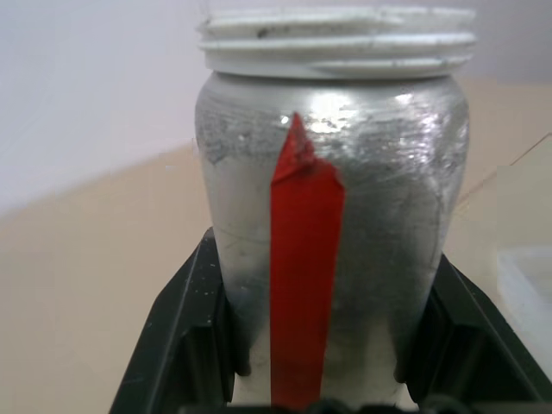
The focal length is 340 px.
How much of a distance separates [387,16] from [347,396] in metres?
0.069

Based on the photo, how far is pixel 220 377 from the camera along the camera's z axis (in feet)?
0.214

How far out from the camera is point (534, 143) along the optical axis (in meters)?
0.364

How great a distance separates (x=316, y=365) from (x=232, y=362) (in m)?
0.018

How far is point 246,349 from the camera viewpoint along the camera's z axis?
0.067 metres

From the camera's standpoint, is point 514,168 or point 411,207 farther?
point 514,168

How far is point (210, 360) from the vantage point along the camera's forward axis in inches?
2.42

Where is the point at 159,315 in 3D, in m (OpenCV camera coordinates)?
(-0.021, 0.019, 0.061)

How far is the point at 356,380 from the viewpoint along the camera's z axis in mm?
66

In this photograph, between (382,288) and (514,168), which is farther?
(514,168)

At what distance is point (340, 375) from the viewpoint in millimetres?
64

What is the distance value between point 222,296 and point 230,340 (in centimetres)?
1.1

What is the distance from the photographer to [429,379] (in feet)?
0.211

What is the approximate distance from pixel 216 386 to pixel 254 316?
17 mm

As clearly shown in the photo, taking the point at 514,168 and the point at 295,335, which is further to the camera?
the point at 514,168

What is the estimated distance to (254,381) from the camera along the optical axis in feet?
0.232

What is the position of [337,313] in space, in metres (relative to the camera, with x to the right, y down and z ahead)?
(0.010, 0.018, 0.057)

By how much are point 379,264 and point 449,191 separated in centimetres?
1.7

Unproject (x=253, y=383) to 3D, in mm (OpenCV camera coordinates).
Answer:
(-5, 37, 71)

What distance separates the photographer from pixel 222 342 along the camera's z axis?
62mm
